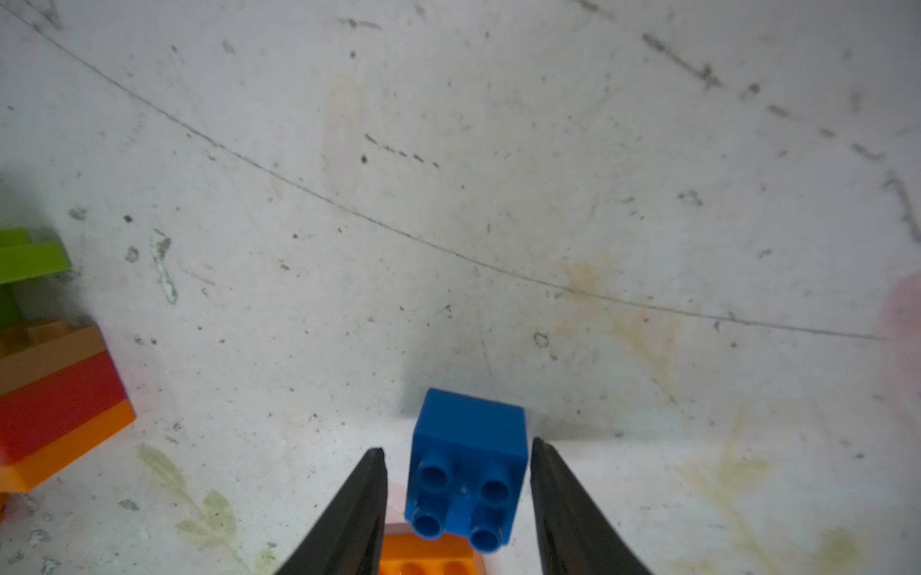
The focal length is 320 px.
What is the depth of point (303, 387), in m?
0.11
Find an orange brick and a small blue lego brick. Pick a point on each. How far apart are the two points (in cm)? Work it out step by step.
Orange brick: pixel (410, 556), depth ≈ 11.6 cm
Small blue lego brick: pixel (468, 462), depth ≈ 8.6 cm
Gap across the image ≈ 5.1 cm
Depth gap = 11.6 − 8.6 = 3.0 cm
Distance = √(gap across the image² + depth gap²) = √(5.1² + 3.0²) = 5.9 cm
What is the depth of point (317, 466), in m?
0.12
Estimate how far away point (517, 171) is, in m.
0.08
